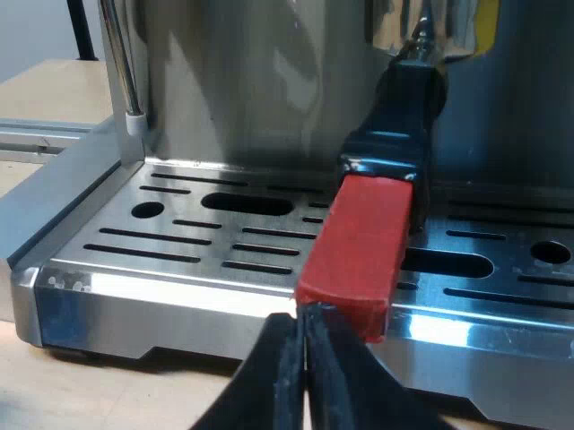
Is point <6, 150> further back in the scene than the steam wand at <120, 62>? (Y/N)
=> Y.
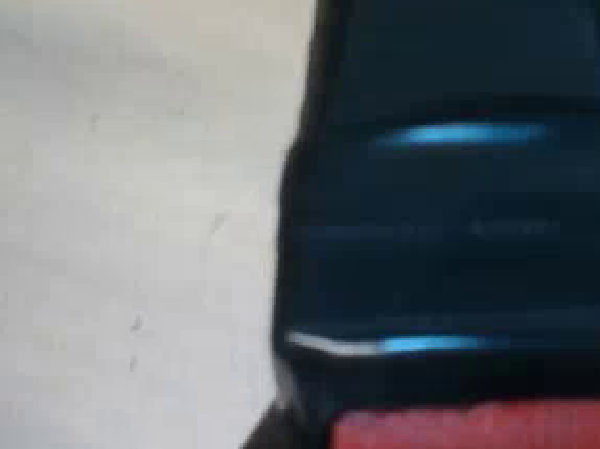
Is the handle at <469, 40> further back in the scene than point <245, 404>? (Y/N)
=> N.
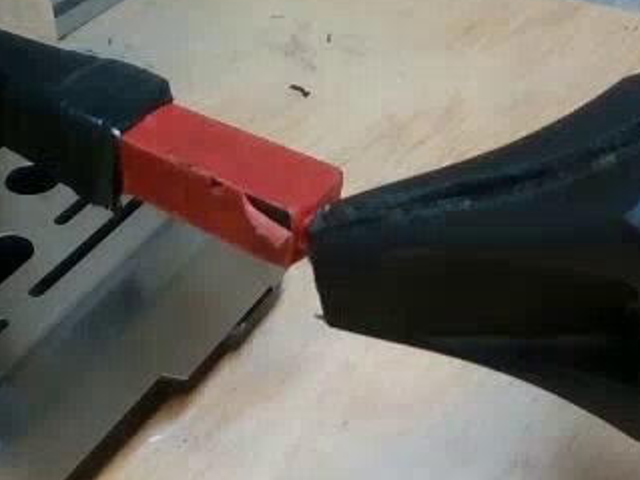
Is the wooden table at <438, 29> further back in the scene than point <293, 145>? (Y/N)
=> Y.
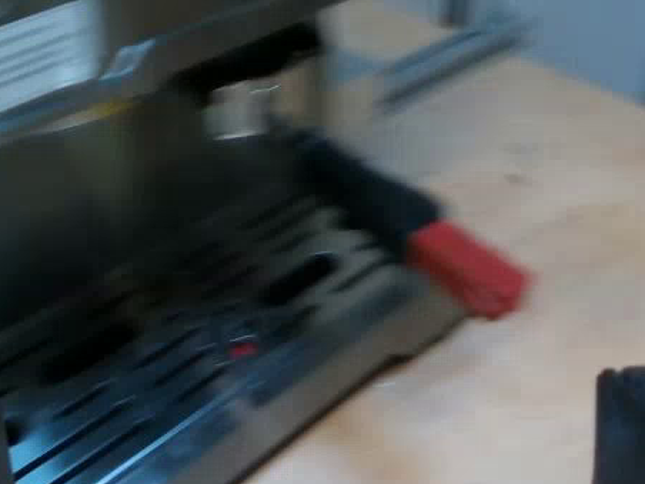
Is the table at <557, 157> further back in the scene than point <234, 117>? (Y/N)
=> Y.
